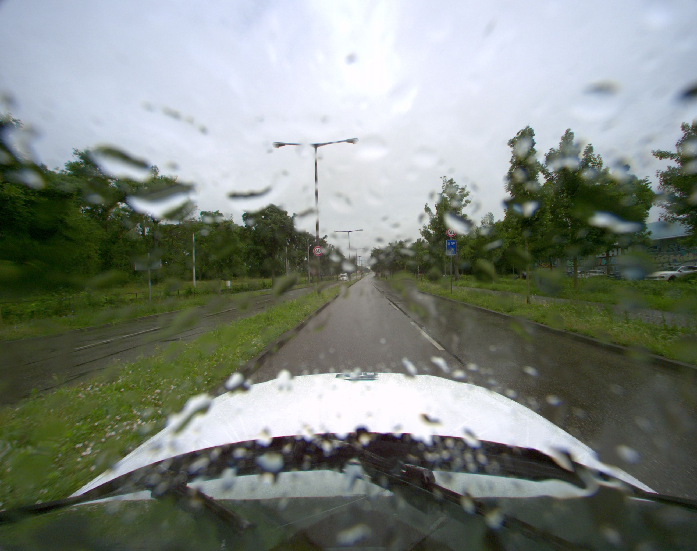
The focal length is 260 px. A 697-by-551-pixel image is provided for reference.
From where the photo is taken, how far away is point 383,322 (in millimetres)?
8197

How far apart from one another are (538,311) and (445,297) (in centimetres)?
779

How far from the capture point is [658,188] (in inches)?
598

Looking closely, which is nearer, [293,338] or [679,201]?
[293,338]

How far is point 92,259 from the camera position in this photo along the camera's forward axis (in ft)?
87.0

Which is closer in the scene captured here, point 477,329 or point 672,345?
point 672,345

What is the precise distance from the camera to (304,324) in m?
7.85

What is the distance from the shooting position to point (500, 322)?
26.7ft

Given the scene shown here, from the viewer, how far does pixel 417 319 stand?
8634 millimetres

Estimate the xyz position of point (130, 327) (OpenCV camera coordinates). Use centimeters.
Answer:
(-1054, 251, 1231)

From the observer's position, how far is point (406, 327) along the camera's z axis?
295 inches

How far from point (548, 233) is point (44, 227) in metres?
24.3

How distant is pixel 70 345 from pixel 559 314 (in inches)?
664

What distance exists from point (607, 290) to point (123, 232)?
44770 mm

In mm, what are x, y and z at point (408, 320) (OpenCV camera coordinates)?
(1800, 1506, 8574)

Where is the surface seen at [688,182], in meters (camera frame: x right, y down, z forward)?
(18.15, -4.91, 14.14)

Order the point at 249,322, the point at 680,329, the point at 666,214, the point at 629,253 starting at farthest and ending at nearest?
1. the point at 629,253
2. the point at 666,214
3. the point at 249,322
4. the point at 680,329

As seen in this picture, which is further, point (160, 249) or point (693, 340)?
point (160, 249)

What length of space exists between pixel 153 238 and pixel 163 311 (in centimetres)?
3542

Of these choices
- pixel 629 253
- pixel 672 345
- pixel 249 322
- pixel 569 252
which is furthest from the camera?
pixel 629 253

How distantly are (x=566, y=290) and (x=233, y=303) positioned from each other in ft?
75.6

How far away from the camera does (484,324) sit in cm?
764

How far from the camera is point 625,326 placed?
5.92 m
